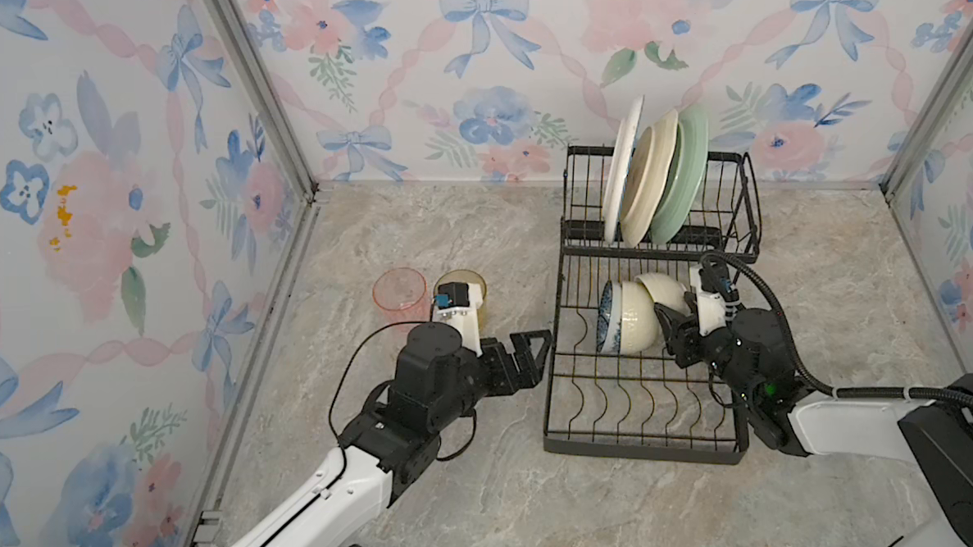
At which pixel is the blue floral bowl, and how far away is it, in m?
(608, 328), 0.906 m
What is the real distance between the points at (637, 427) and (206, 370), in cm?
65.6
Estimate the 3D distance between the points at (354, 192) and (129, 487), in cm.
63.1
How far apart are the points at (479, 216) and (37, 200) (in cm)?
68.0
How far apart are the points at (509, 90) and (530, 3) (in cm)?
16.9
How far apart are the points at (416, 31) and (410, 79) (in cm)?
9.1
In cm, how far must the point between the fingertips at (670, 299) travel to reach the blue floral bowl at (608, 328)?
10.3
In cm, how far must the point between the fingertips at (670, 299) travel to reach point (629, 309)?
6.5
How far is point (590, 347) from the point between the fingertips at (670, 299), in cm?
16.1
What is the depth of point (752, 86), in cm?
110.0
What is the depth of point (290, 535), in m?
0.48
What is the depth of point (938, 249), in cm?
112.3
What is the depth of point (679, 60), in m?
1.06
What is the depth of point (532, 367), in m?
0.73
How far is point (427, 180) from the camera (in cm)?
125.1
